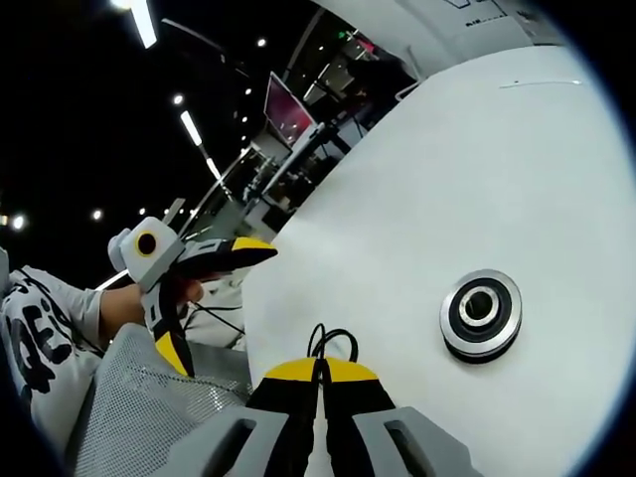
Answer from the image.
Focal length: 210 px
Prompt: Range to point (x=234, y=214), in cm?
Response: Roughly 416.6cm.

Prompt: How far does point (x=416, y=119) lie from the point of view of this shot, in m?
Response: Roughly 0.344m.

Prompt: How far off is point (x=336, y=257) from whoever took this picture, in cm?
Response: Roughly 23.6cm.

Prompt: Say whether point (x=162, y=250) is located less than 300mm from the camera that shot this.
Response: Yes.

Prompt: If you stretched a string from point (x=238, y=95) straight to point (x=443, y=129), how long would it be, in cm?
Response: Roughly 379.6cm.

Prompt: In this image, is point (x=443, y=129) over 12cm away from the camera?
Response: Yes.

